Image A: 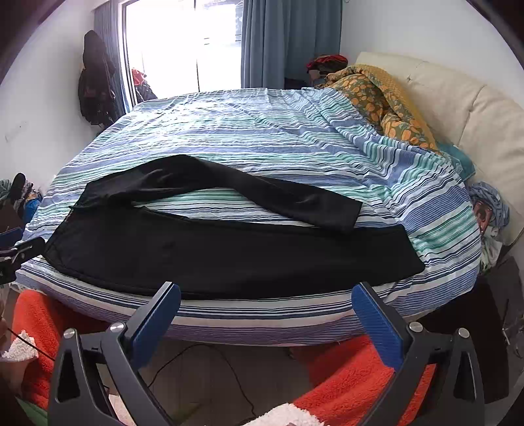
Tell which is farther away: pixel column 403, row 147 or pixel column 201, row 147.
Pixel column 201, row 147 sits farther back.
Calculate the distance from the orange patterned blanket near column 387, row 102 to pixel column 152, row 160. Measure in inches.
Somewhere around 43.7 inches.
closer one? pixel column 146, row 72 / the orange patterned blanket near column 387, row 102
Looks like the orange patterned blanket near column 387, row 102.
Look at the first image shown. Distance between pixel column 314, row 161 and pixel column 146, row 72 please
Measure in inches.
About 140.0 inches, straight-line.
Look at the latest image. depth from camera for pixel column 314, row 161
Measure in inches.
Roughly 24.2 inches.
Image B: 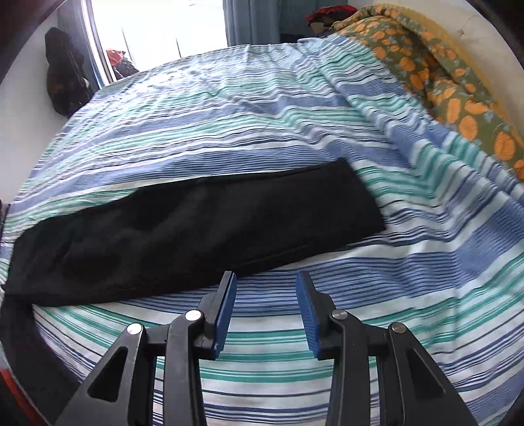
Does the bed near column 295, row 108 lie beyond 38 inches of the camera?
Nope
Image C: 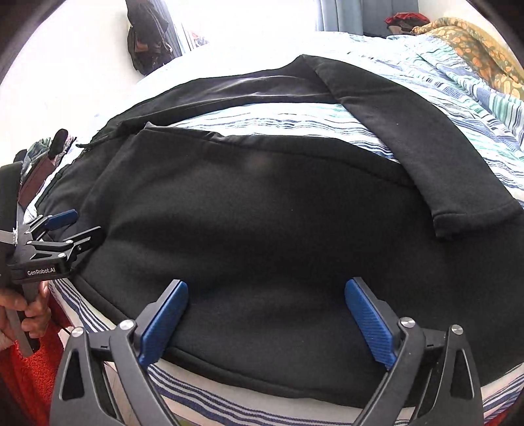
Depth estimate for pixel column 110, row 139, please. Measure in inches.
10.1 inches from the camera.
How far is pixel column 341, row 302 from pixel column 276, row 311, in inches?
About 1.4 inches apart.
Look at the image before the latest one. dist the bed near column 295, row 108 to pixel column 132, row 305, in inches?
That's roughly 18.5 inches.
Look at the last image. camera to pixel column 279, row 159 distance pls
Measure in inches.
It's 5.8 inches away.
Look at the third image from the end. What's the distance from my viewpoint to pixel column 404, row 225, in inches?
15.9 inches, roughly.
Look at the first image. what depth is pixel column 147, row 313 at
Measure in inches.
That's 3.1 inches.
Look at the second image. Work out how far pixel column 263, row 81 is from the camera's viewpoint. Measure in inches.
About 20.0 inches from the camera.
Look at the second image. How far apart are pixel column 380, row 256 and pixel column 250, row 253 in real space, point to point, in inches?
The distance is about 5.9 inches.
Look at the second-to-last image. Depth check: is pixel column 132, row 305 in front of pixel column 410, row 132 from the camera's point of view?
Yep
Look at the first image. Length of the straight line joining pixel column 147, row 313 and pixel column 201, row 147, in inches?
~28.2 inches
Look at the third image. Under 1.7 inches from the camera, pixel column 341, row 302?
Nope
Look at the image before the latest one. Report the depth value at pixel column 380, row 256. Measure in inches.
Roughly 8.0 inches.
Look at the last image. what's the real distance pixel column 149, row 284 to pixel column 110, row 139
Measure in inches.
Approximately 12.3 inches.
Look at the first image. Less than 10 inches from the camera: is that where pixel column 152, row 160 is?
Nope
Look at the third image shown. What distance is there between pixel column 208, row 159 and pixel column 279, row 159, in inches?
About 2.3 inches.
